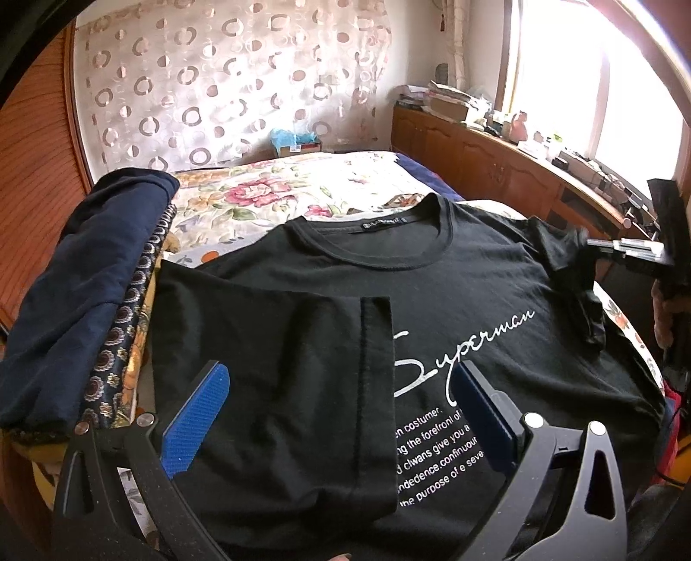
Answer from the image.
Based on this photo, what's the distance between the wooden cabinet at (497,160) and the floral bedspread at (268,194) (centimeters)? 123.4 centimeters
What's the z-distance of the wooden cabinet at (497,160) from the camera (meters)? 1.174 meters
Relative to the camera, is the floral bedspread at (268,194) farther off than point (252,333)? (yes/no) yes
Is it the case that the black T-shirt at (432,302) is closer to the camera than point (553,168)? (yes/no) yes
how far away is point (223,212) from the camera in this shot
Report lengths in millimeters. 830 millimeters
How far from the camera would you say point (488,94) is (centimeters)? 128.4 centimeters
